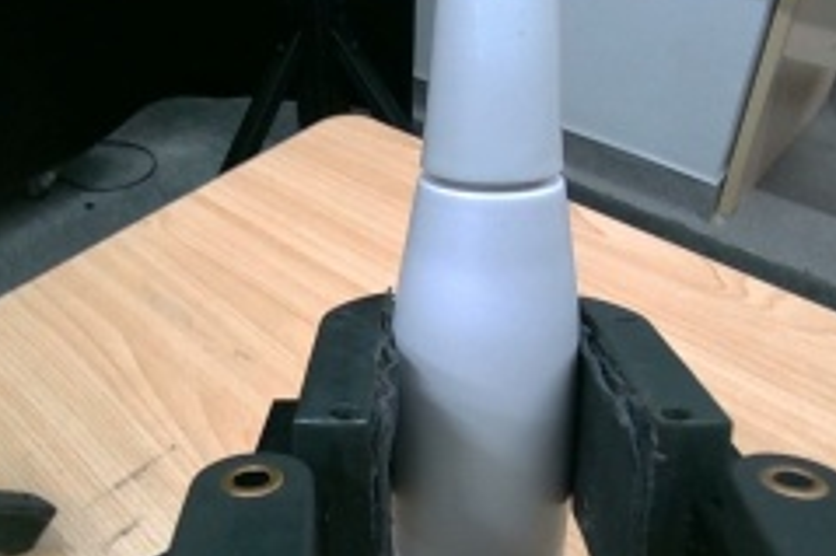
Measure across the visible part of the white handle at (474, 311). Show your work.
Actual span ≈ 2.2 cm
Opposite edges: (393, 311), (578, 311)
Span in the image = 578 - 393 = 185 px
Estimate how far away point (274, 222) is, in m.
0.440
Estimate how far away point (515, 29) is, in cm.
7.6
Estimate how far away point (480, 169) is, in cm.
7.9
